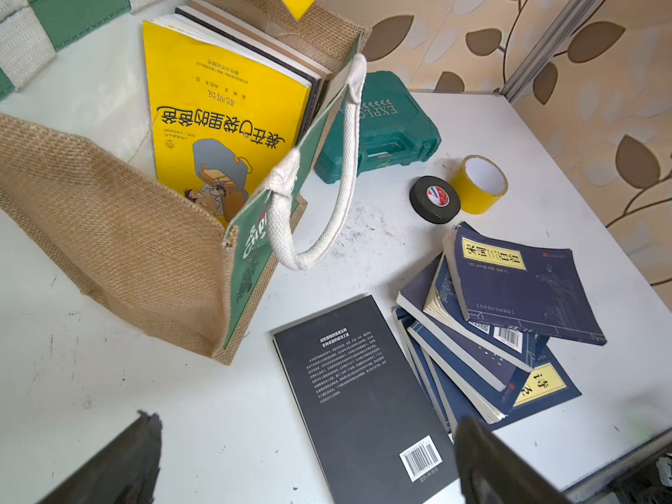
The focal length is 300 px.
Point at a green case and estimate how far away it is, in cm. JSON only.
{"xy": [399, 135], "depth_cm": 51.9}
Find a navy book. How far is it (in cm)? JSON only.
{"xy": [517, 284], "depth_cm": 38.7}
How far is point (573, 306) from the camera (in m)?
0.383
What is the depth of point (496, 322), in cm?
35.0
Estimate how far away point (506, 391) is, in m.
0.331
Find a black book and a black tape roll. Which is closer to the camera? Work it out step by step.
Black book: at (384, 449), depth ≈ 32.0 cm
Black tape roll: at (434, 199), depth ≈ 50.6 cm
Depths: 32.0 < 50.6
Closer: black book
